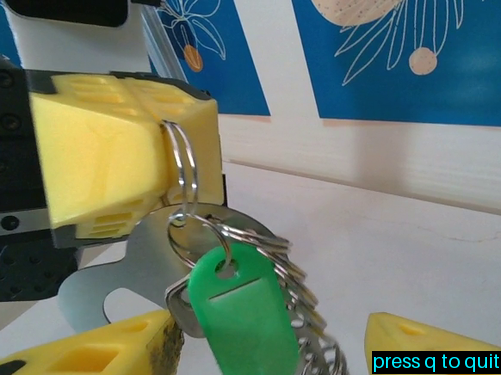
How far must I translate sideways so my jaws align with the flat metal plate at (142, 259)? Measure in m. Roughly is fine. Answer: left: 0.04 meters
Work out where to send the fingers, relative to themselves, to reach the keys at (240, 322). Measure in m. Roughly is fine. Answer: left: 0.01 meters, up: 0.00 meters, back: 0.00 meters
